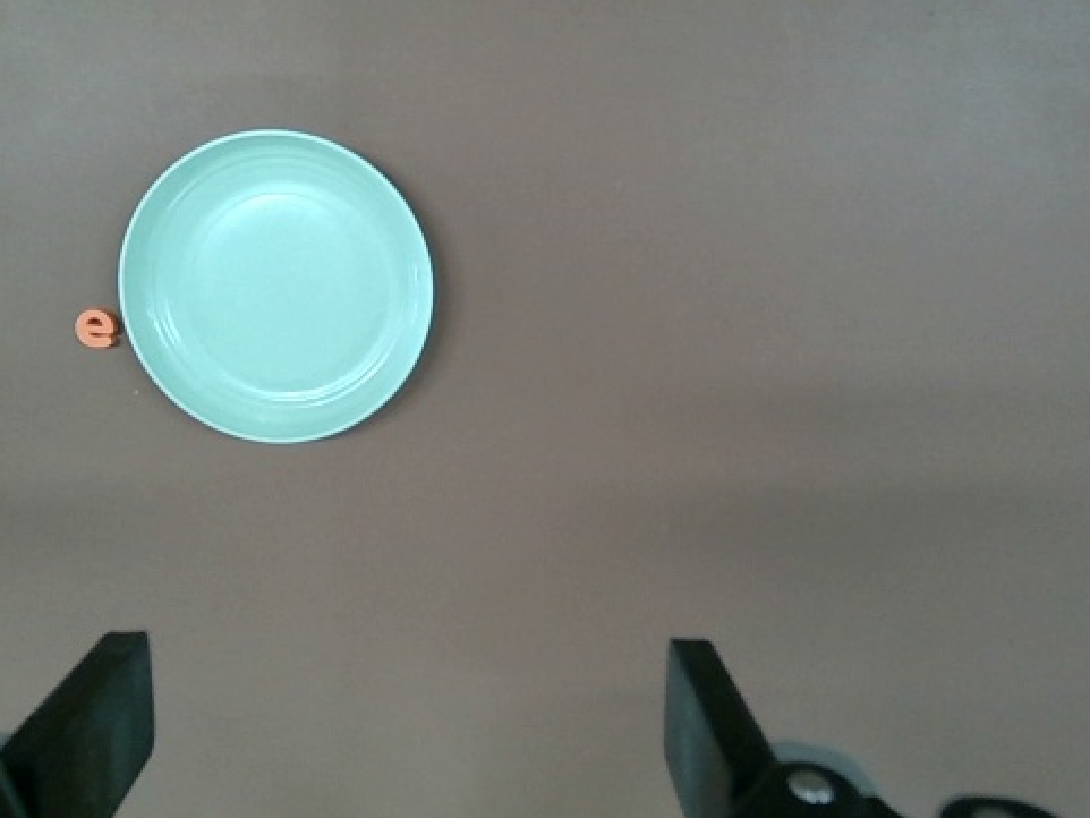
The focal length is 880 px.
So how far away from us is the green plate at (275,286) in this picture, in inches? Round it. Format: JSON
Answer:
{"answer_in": 23}
